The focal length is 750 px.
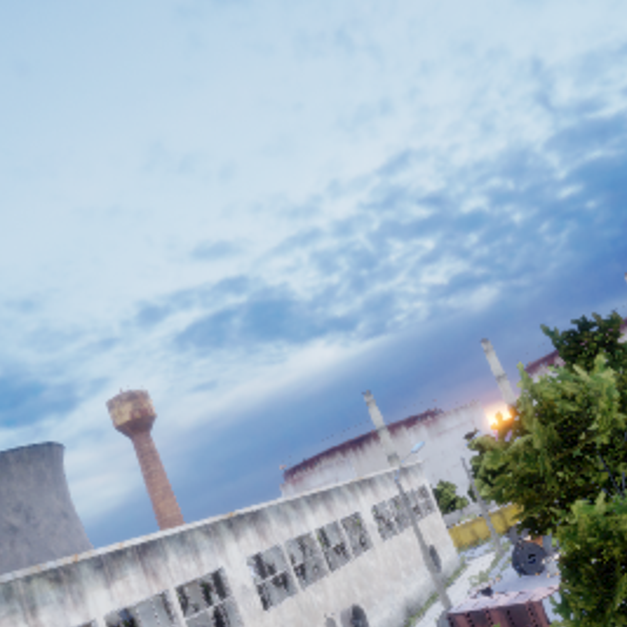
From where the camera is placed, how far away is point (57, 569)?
944 inches

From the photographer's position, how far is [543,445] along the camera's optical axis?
31.7ft

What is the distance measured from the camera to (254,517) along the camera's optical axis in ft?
118

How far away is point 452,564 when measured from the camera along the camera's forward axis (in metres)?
61.0

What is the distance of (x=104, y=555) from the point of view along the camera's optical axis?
2604 centimetres

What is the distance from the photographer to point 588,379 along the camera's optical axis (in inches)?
378

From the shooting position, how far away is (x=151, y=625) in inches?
2131

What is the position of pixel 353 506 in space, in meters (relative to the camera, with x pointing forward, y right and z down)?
(47.65, 2.80, 12.69)

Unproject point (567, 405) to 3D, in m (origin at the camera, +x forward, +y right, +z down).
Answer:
(23.34, 8.29, 3.07)

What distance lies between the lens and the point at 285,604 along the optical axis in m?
34.7

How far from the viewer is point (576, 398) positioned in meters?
10.2

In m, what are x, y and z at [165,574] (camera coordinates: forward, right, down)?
(28.33, -5.38, 9.95)
